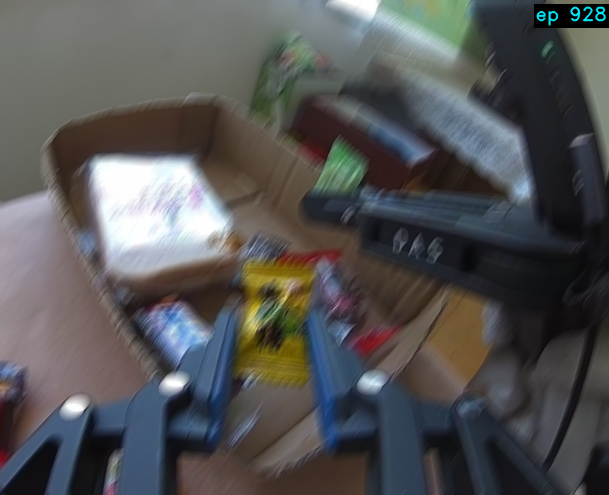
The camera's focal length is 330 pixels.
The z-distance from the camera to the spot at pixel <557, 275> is 0.072 m.
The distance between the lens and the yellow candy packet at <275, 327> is 0.120 m.
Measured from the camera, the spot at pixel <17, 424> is 0.105 m away.
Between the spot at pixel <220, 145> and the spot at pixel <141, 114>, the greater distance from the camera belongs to the spot at pixel <220, 145>.
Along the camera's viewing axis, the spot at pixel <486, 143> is 0.851 m out.
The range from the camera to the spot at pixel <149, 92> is 0.581 m.
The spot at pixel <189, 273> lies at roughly 0.179 m from the camera.
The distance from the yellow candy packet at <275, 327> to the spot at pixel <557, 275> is 0.097 m.
